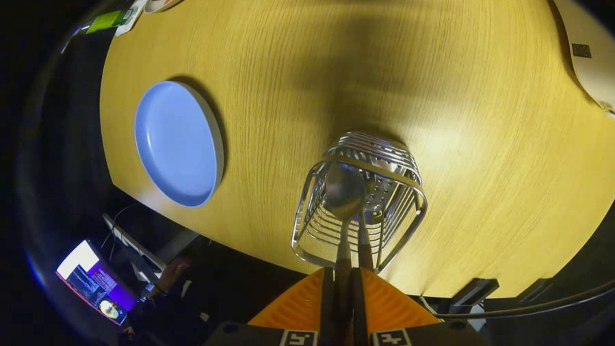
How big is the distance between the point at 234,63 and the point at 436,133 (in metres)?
0.237

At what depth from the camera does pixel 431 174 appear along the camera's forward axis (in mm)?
201

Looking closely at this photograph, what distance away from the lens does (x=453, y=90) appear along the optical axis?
0.509 feet

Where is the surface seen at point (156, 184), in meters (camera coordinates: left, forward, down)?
(0.275, 0.339, 0.019)

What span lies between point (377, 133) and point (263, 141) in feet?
0.424

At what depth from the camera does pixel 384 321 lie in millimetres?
70

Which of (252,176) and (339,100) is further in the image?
(252,176)

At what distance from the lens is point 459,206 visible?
20.2 cm

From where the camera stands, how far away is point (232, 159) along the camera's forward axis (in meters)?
0.287

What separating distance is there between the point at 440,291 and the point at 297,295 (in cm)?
32.2

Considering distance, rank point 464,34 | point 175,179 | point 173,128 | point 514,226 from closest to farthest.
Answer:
point 464,34
point 514,226
point 173,128
point 175,179

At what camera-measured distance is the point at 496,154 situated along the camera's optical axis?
15.9cm

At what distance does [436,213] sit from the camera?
0.218 metres

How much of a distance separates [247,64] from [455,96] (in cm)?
21.9

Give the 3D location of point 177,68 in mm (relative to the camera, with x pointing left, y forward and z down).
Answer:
(200, 255, -178)

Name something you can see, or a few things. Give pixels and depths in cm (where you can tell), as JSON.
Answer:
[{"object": "worktop", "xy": [482, 135], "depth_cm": 15.9}, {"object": "wire cutlery holder", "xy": [358, 203]}]

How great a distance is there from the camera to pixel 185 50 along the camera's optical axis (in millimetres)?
239

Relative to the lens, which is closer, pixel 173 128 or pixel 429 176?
pixel 429 176
